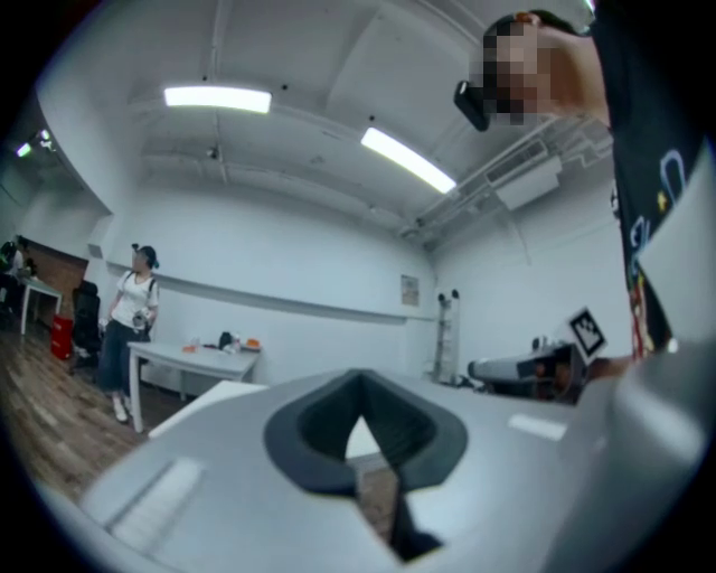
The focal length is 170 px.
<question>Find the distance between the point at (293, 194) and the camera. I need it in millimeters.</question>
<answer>Approximately 2369mm</answer>
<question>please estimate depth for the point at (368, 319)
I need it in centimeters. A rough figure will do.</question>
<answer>Approximately 263cm</answer>
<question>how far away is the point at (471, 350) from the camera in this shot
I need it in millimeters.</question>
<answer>Approximately 2422mm</answer>
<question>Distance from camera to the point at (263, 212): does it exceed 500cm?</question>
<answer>Nope</answer>
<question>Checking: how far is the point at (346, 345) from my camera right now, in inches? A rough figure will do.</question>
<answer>Approximately 94in</answer>
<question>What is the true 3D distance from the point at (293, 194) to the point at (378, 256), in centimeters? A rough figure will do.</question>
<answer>Approximately 175cm</answer>
